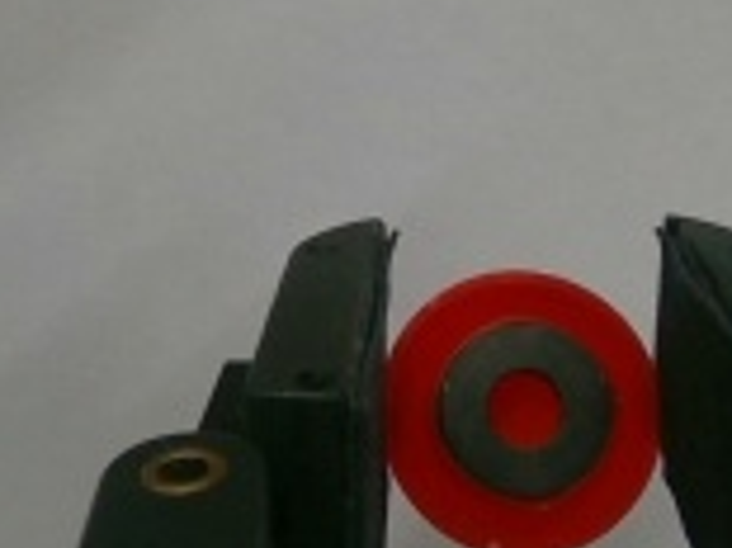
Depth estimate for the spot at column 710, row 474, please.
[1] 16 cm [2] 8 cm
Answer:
2
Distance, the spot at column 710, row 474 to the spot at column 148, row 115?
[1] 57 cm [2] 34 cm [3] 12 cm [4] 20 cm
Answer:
3
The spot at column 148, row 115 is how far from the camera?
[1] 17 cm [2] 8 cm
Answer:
1
